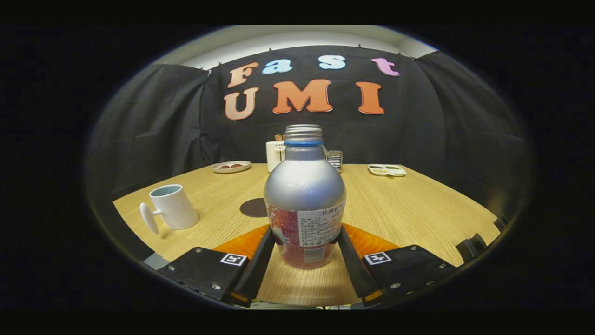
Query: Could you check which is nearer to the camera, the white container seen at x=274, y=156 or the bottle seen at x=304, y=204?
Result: the bottle
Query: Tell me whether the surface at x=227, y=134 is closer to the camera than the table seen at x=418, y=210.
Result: no
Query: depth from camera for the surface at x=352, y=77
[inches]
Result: 29.1 in
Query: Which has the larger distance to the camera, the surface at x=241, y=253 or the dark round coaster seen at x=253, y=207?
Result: the dark round coaster seen at x=253, y=207
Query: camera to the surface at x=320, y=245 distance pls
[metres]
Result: 0.115 m
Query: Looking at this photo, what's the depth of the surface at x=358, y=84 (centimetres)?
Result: 74.5 cm
